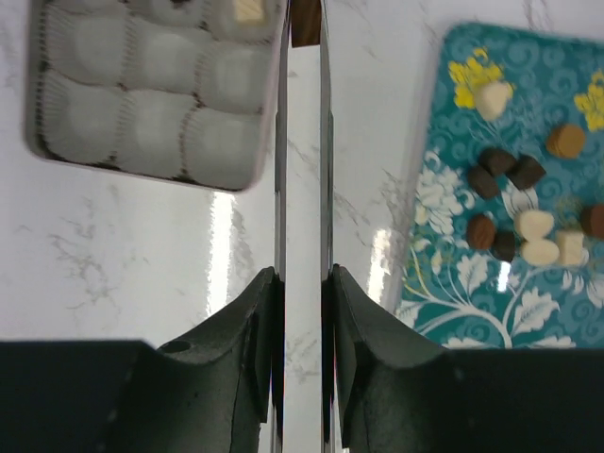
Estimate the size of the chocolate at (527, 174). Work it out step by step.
Physical span ≈ 2.6 cm
Edges: (517, 163), (535, 183)
Span in pixels = √((535 − 517)² + (183 − 163)²) = 27 px
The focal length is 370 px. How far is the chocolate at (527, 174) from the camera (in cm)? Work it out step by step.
Distance from the camera = focal length × physical span / span in pixels = 370 × 2.6 / 27 = 35.6 cm
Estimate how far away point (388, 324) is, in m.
0.089
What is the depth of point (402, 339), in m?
0.078
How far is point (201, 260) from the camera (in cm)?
36.2
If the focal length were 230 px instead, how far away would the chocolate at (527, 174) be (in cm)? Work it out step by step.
Distance from the camera = focal length × physical span / span in pixels = 230 × 2.6 / 27 = 22.1 cm
